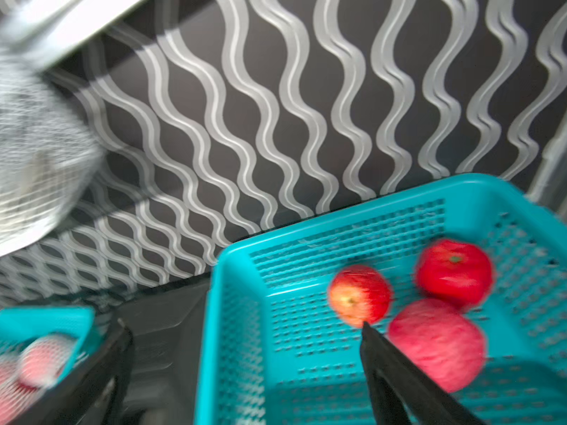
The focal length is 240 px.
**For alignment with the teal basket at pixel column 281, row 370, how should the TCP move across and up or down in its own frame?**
right 42 mm and down 233 mm

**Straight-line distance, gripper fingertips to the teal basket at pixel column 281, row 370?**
~270 mm

